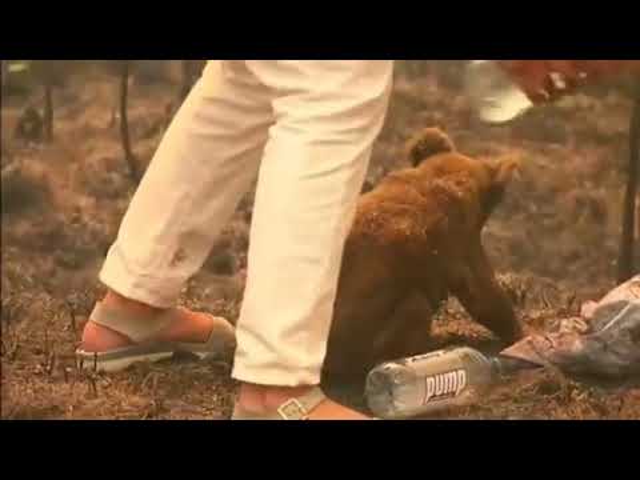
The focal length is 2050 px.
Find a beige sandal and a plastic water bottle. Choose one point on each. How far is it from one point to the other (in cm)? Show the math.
Beige sandal: at (148, 346), depth ≈ 313.5 cm
Plastic water bottle: at (434, 382), depth ≈ 296.8 cm
Difference across the image ≈ 42.9 cm
Depth difference = 313.5 − 296.8 = 16.7 cm
Distance = √(difference across the image² + depth difference²) = √(42.9² + 16.7²) = 46.0 cm
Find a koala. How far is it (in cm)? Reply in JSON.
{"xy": [419, 256], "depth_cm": 310.2}
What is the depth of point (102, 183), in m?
3.21
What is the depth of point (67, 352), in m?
3.12
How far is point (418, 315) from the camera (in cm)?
307.4
